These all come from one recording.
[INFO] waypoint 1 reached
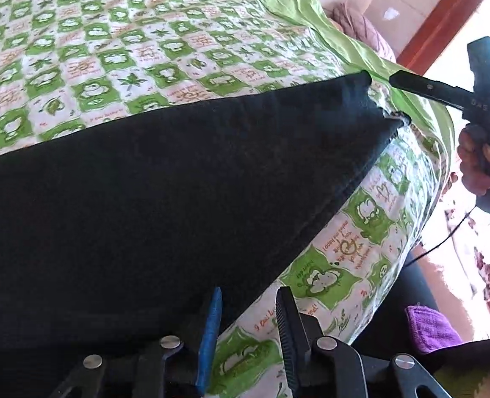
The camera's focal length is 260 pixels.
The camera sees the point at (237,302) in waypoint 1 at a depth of 134 mm.
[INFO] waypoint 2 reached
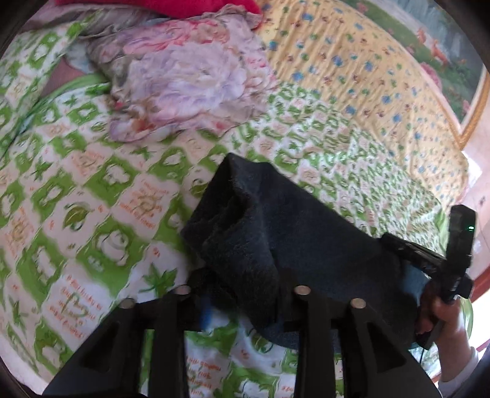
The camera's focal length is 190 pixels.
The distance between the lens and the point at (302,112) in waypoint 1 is 226 mm.
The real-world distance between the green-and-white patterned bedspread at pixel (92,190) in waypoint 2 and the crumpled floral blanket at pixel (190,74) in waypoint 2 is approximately 195 mm.
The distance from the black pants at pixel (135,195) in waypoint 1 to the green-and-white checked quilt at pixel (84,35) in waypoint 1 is 276 mm.
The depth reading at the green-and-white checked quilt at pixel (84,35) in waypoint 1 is 238 mm.
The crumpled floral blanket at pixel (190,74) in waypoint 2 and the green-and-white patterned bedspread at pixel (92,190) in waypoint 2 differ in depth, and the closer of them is the green-and-white patterned bedspread.
